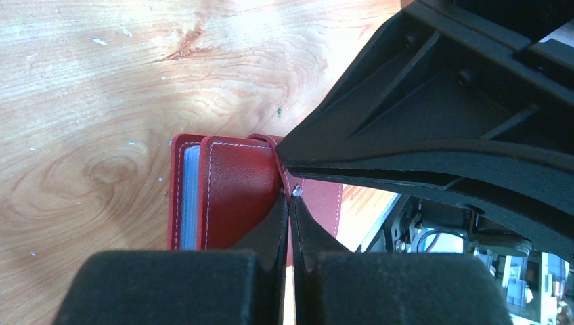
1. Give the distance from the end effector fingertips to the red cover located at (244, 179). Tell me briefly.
Close to 3.3 cm.
